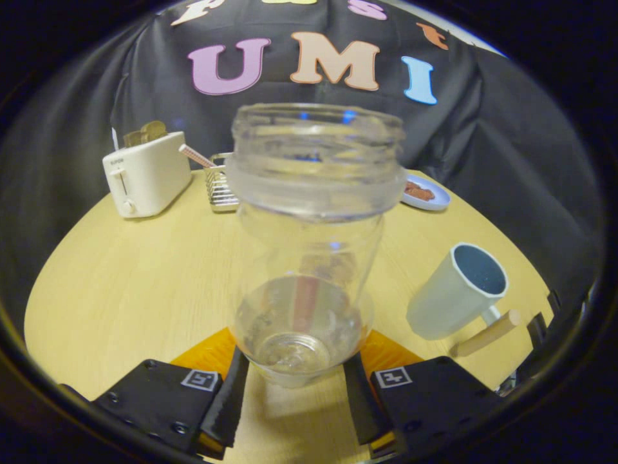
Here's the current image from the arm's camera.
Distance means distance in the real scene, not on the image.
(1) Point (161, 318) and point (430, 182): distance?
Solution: I'd say 0.660 metres.
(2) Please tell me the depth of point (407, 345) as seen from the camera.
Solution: Depth: 0.168 metres.
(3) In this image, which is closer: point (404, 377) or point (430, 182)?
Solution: Point (404, 377), by the look of it.
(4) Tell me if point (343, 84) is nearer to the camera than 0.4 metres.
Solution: No
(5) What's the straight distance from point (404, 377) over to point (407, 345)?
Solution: About 0.139 metres apart.
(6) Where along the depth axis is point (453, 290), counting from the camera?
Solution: Around 0.140 metres.
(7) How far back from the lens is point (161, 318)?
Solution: It's roughly 0.164 metres from the lens.
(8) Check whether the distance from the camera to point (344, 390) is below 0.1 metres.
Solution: No
